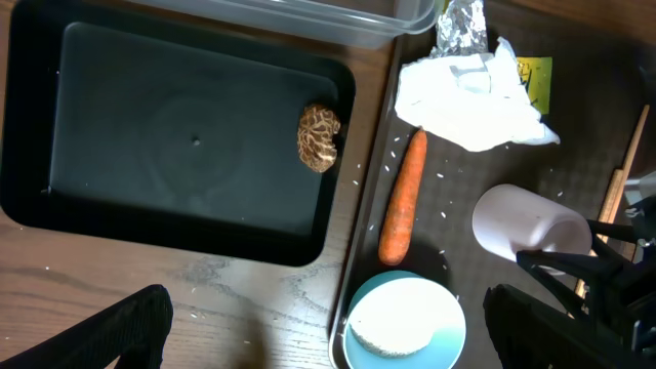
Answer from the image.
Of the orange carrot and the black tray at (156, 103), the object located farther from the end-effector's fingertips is the black tray.
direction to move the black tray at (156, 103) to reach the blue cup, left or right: right
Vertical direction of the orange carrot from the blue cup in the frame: up
